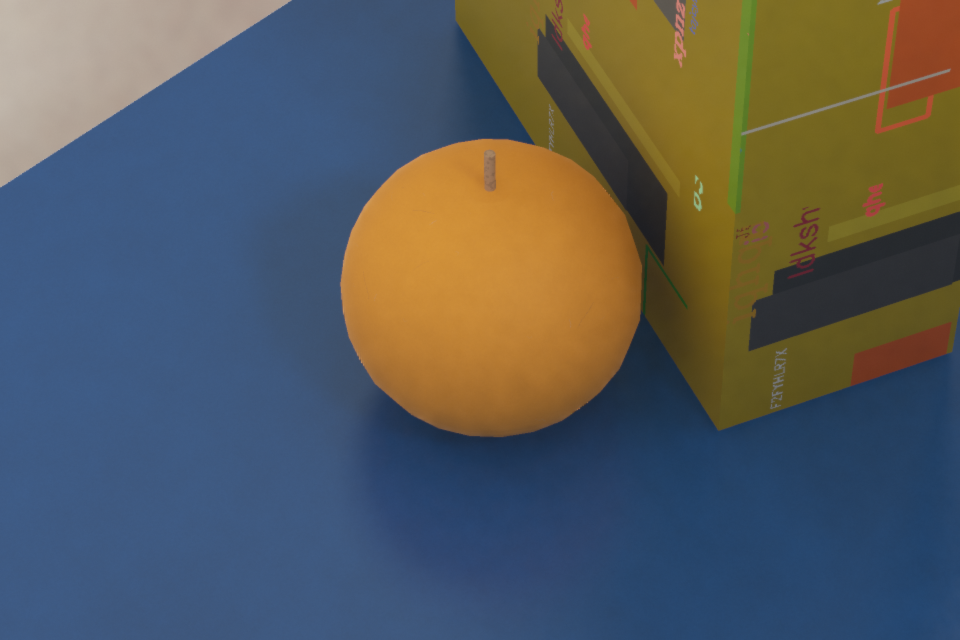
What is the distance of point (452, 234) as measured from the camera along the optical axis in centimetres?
57.5

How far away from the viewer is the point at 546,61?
653 mm

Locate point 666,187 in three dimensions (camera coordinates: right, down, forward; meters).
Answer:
(0.042, -0.030, 0.599)

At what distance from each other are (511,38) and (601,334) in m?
0.118

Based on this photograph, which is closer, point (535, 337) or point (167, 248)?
point (535, 337)

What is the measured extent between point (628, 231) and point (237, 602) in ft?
0.391

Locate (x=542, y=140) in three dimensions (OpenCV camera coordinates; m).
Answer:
(0.016, -0.045, 0.675)

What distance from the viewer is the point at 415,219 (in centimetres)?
58.1

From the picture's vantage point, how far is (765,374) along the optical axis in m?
0.607

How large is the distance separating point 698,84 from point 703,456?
0.095 meters

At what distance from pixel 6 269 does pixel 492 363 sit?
0.474 feet

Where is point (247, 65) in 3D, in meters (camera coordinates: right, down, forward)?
(-0.061, -0.067, 0.705)

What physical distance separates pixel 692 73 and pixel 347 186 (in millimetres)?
136

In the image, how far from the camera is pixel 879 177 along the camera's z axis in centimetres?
57.5

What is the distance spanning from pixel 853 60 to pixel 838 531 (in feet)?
0.367

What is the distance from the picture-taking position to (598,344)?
584mm

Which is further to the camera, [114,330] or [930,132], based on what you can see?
[114,330]

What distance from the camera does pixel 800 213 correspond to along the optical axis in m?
0.572

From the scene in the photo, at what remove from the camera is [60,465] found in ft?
2.007

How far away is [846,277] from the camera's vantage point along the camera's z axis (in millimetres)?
594
